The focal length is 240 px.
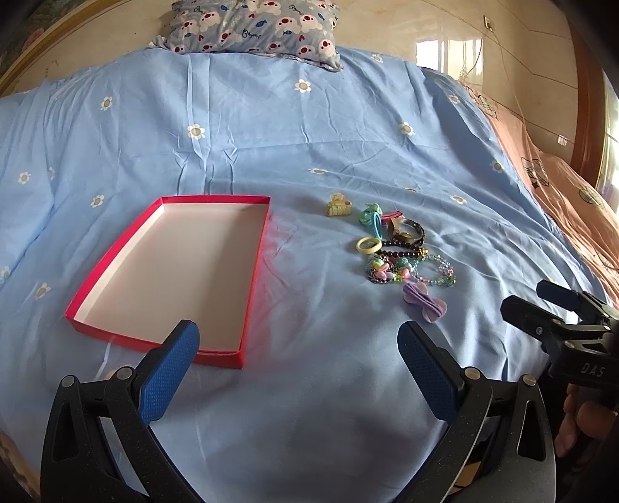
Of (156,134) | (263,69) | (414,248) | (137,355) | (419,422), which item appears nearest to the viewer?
(419,422)

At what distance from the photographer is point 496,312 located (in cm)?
18.8

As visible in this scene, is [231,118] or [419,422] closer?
[419,422]

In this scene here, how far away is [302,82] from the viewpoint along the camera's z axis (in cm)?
54.9

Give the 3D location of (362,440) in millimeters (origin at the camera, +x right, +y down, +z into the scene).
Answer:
(44, 127, 123)

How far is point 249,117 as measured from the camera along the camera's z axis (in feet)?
1.78

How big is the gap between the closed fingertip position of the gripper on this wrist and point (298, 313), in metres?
0.10

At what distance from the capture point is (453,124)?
582 mm

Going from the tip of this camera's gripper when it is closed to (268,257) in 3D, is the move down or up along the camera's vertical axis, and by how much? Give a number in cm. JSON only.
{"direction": "up", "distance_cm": 3.1}

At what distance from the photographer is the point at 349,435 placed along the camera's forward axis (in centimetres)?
12.7

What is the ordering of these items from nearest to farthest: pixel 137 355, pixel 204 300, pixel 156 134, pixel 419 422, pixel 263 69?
pixel 419 422 → pixel 137 355 → pixel 204 300 → pixel 156 134 → pixel 263 69

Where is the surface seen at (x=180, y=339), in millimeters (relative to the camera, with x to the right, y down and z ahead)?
(-49, 35, 86)

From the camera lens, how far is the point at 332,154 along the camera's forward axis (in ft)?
1.84

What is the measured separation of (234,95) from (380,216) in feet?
1.64

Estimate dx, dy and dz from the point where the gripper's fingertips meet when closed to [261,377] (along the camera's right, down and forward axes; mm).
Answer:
(-29, 62, 39)

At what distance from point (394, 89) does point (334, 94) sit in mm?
211

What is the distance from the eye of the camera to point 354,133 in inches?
22.85

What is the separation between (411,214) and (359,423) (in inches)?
13.28

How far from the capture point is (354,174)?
0.52 metres

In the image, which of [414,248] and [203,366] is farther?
[414,248]

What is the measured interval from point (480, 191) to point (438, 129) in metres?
0.25

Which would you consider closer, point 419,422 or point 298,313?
point 419,422

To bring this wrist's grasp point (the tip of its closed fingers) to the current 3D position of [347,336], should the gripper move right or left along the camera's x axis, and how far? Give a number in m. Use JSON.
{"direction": "right", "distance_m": 0.043}

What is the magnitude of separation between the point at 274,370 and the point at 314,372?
0.104 feet

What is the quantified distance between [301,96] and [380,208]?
1.373ft

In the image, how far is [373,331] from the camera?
19.8 cm

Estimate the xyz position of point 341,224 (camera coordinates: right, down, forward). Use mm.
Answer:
(65, -46, 360)
